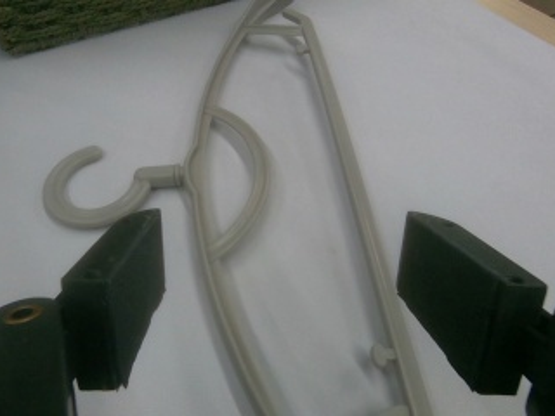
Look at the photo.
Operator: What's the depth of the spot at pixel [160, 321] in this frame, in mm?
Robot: 179 mm
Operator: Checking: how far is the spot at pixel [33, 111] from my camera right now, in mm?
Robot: 253 mm
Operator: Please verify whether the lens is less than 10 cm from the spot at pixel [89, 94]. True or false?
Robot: False
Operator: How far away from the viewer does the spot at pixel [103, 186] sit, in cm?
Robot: 22.2 cm
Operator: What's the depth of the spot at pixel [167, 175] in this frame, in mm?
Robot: 219 mm
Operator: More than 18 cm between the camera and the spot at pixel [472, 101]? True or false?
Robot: True
